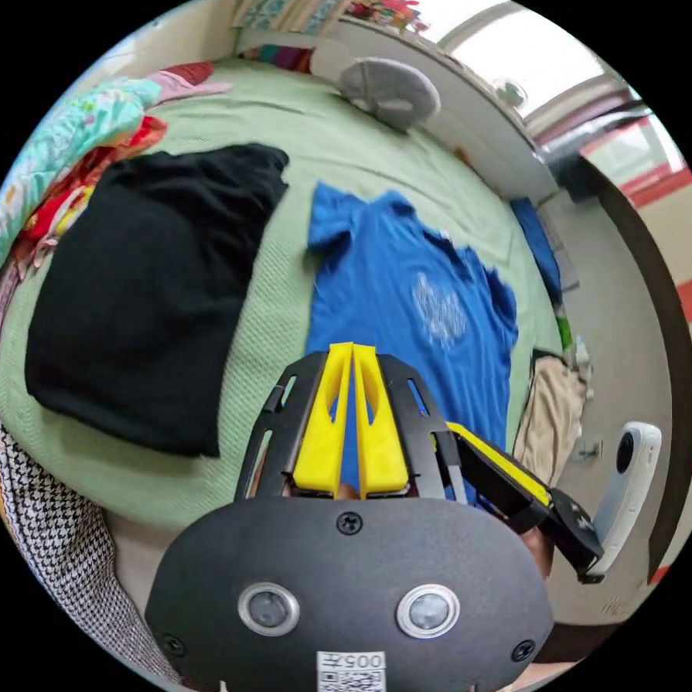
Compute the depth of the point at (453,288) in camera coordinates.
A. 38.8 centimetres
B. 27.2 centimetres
A
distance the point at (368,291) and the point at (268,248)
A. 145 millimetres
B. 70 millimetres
A
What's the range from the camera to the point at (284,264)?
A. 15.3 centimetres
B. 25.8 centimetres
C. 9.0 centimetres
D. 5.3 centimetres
B
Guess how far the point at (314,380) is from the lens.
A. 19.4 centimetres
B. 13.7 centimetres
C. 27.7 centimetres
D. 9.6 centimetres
D
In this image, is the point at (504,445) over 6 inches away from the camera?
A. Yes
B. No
A
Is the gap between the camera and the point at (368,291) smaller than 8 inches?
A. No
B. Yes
A
